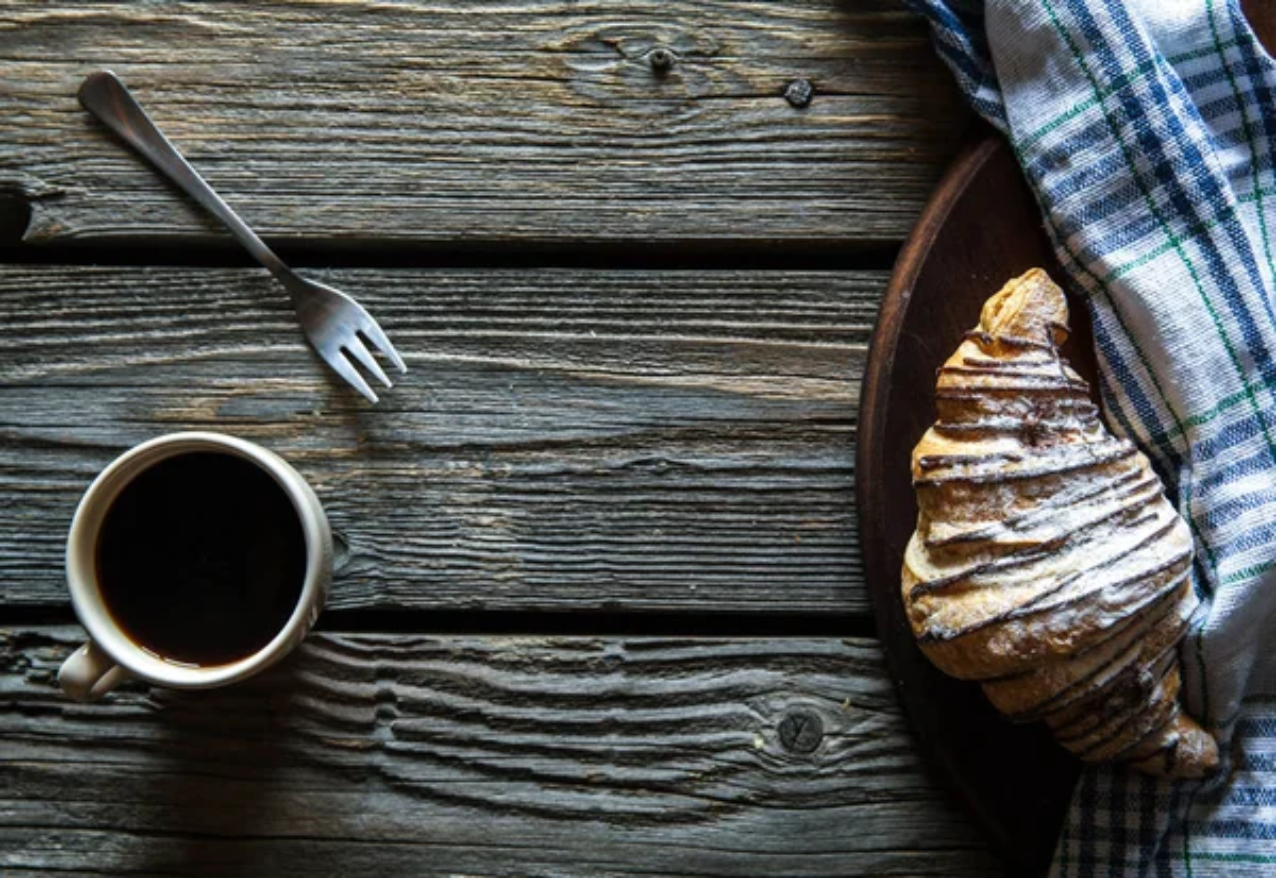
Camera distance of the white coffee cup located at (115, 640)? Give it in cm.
54 cm from the camera.
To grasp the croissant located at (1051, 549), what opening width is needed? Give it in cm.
I'd put it at 8 cm.
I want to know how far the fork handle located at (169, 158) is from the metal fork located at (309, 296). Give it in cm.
Close to 7 cm.
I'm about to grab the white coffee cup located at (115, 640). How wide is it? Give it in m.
About 0.08 m across.
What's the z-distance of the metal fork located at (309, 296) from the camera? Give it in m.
Estimated at 0.58 m.
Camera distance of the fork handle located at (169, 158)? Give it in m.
About 0.59 m.
